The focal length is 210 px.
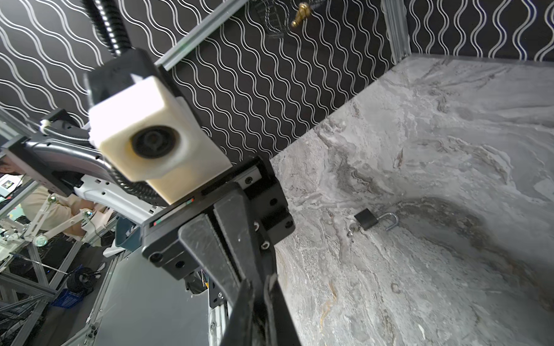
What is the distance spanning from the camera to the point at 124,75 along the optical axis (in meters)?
0.079

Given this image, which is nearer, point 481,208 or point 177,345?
point 481,208

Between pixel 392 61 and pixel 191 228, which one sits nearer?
pixel 191 228

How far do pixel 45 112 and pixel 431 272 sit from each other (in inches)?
34.18

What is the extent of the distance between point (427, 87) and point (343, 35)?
0.279m

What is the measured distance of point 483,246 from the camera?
0.994 ft

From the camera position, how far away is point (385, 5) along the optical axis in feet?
2.117

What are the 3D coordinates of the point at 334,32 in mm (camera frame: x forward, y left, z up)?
(638, -170, 396)

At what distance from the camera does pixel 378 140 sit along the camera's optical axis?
1.694ft

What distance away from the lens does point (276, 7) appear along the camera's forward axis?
1.819 feet

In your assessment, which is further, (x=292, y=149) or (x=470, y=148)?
(x=292, y=149)

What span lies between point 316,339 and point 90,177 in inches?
17.84

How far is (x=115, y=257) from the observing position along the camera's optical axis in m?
0.801

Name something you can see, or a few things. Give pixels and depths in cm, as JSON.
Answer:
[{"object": "small black padlock", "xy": [366, 218], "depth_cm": 39.3}]

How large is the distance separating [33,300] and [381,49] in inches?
137.87

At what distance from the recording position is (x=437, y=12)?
1.889 ft

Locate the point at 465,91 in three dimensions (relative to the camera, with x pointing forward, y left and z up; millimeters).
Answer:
(481, -402, 164)

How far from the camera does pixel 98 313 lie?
0.607 m
